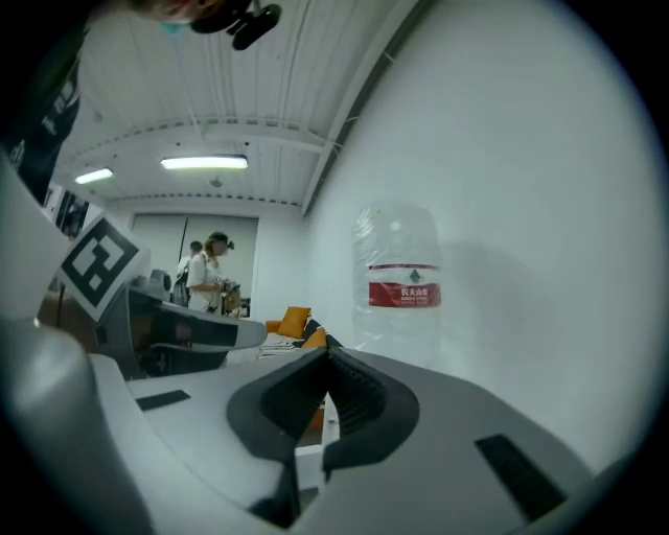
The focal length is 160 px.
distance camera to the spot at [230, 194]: 275 cm
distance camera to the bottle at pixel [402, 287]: 34 cm
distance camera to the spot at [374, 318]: 37 cm
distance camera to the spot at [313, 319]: 214 cm
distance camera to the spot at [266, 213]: 309 cm
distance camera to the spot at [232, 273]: 295 cm
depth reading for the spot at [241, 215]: 302 cm
